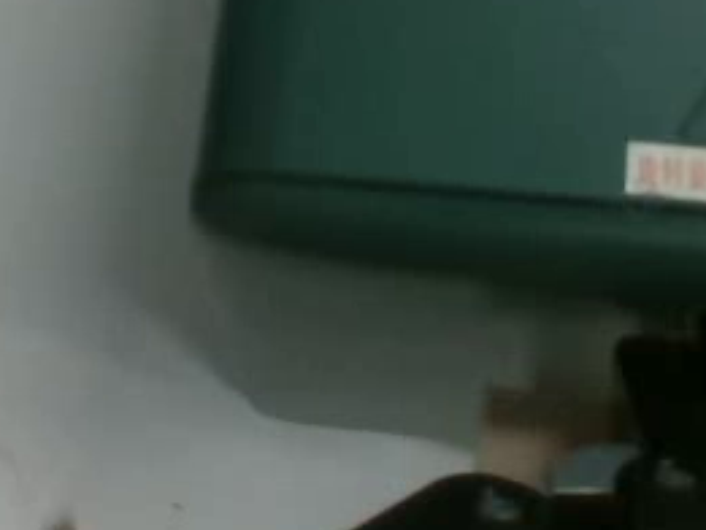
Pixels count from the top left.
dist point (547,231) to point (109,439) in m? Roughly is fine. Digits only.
0.17
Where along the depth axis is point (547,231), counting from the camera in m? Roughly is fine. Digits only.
0.19
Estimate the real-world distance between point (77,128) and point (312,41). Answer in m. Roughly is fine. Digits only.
0.18
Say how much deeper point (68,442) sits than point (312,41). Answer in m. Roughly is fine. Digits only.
0.15
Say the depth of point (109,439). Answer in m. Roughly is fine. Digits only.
0.34
